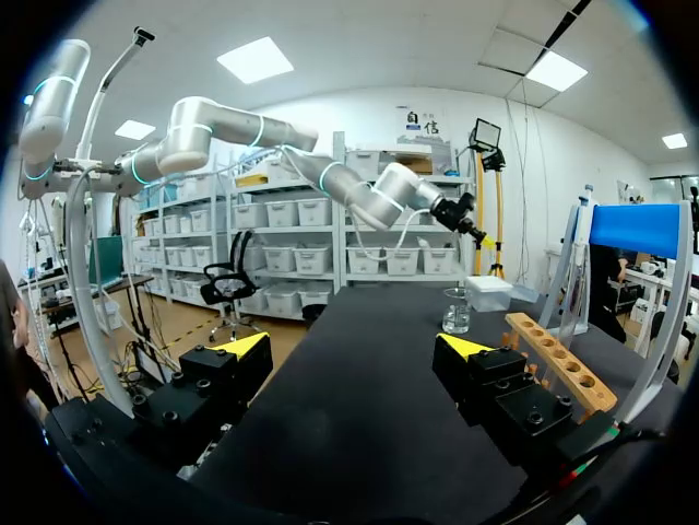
Say which is more distant from the camera: the surface at (294, 338) or the surface at (335, 128). -> The surface at (335, 128)
Depth estimate for the surface at (267, 287), please. Roughly is fine. -> 229 centimeters
Say the depth of the surface at (296, 304). Roughly is fine. -> 211 centimeters
